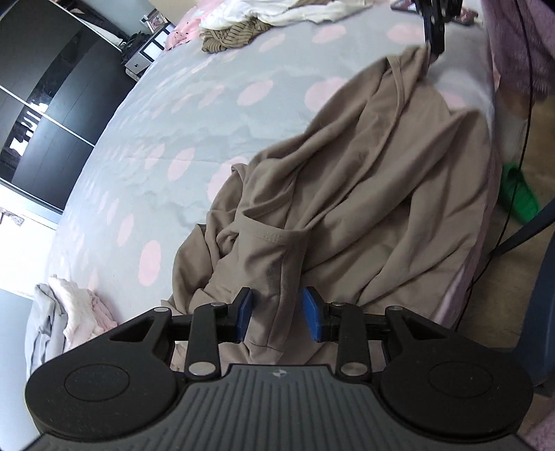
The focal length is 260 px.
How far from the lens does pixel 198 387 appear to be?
0.171 feet

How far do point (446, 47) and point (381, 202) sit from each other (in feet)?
0.935

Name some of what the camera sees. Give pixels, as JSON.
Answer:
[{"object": "tan garment", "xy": [364, 180]}]

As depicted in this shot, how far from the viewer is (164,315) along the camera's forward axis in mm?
88

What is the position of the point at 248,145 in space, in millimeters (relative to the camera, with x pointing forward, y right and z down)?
(346, -42, -120)

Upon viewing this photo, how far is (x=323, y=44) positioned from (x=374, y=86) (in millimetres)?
207

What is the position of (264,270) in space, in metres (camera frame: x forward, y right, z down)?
(0.160, -0.009, 0.024)

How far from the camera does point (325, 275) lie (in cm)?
19.7

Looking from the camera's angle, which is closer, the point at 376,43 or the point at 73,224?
the point at 376,43

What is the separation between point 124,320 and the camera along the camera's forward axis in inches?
14.32

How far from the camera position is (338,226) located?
189 mm

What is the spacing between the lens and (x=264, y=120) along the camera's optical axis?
1.155 ft

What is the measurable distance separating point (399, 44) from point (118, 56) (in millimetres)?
2642

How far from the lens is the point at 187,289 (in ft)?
0.804

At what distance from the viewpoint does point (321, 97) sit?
0.311m

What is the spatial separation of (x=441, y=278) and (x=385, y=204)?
0.075 meters

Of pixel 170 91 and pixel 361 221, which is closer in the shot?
pixel 361 221

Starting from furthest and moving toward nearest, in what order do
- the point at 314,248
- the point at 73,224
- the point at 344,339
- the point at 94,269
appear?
the point at 73,224 → the point at 94,269 → the point at 314,248 → the point at 344,339
